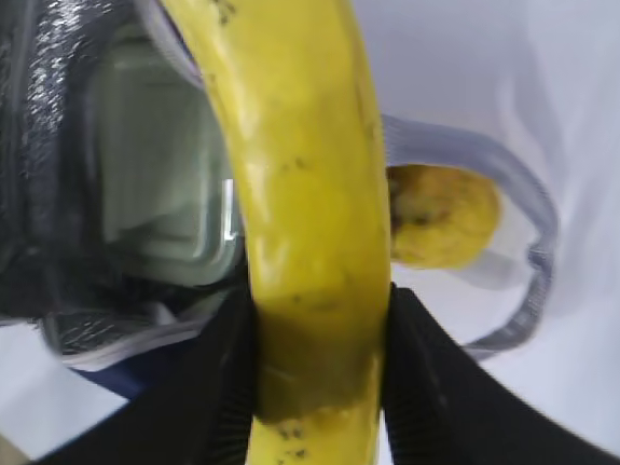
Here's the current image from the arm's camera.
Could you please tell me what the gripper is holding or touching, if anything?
The gripper is holding a yellow banana.

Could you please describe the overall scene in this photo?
A yellow banana is seen close up in front of the camera, between the dark fingers of a gripper. Behind it, an open dark bag with a pale rim holds a grey-green container. A pale strap loop and a smaller yellow object are to the right, with a white surface in the background.

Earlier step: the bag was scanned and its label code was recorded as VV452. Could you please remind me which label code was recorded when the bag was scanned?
Label code VV452

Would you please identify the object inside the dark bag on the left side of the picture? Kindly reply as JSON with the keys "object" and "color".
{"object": "container", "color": "grey-green"}

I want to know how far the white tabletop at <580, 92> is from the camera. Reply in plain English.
Relative to the camera, the white tabletop at <580, 92> sits at a depth of 27.1 cm.

